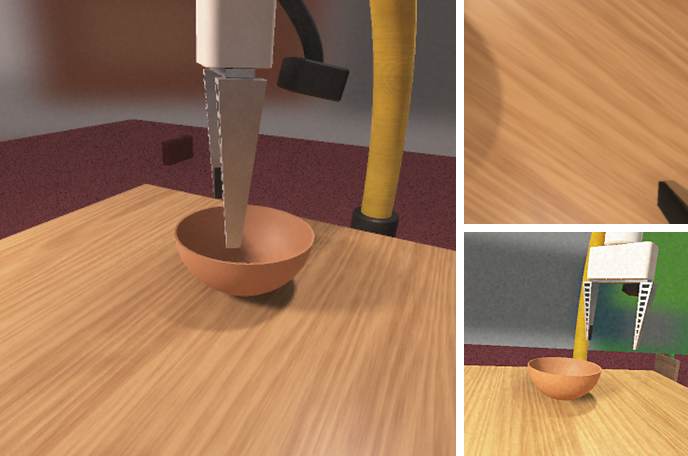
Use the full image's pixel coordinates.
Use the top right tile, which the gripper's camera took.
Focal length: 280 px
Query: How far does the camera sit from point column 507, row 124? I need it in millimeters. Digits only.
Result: 282
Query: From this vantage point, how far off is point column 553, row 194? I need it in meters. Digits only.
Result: 0.303
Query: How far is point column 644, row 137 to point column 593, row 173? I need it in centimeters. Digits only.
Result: 6.4
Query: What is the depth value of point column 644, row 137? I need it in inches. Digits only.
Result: 11.6
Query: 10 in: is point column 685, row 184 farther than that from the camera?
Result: Yes
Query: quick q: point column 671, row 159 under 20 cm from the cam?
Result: No
